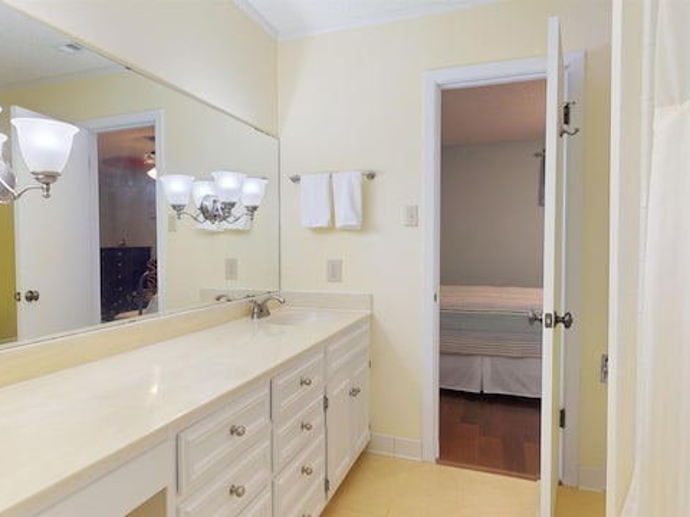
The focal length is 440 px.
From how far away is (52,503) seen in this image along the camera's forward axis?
0.69m

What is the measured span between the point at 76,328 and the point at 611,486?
1589 millimetres

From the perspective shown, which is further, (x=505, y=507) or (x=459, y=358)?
(x=459, y=358)

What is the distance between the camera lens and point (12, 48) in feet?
3.92

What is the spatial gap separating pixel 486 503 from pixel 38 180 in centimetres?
223

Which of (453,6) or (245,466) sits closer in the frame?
(245,466)

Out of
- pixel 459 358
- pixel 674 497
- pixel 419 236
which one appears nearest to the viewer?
pixel 674 497

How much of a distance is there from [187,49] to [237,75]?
1.36ft

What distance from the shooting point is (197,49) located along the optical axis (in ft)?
6.52

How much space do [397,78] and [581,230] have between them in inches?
48.9

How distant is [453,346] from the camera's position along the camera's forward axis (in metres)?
3.36

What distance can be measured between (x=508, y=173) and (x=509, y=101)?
6.47 feet

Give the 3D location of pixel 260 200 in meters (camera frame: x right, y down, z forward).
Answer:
(-0.49, -0.33, 2.49)

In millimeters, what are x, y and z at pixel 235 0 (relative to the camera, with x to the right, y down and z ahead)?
(-575, -1341, 2250)

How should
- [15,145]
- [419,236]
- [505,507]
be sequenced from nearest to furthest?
1. [15,145]
2. [505,507]
3. [419,236]

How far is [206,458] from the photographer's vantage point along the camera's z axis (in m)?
1.07

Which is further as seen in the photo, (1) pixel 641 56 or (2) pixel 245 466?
(2) pixel 245 466

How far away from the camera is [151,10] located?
66.6 inches

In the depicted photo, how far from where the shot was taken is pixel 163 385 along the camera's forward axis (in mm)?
1186

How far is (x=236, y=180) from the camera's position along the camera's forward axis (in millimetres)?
2296

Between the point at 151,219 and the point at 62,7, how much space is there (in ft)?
2.55

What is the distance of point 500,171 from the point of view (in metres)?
5.88

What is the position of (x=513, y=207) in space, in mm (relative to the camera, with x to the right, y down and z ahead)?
(2174, -661, 5855)
